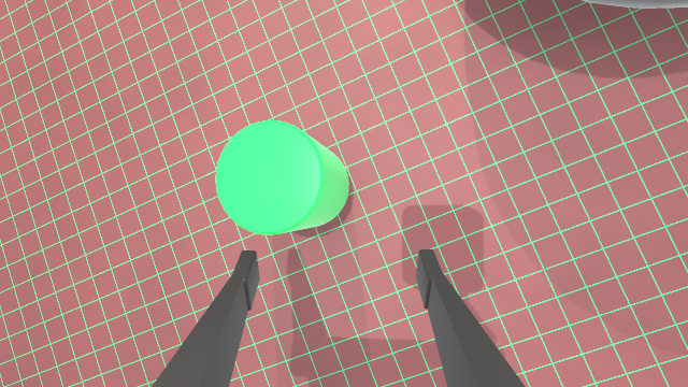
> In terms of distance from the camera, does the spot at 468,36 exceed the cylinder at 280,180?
Yep.
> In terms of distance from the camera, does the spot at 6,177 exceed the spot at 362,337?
Yep.
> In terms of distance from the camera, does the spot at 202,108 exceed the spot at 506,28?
Yep.
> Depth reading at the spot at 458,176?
7.7 inches.
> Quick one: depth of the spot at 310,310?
8.1 inches.
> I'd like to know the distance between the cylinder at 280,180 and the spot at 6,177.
9.0 inches.
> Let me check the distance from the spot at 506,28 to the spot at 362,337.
7.3 inches.
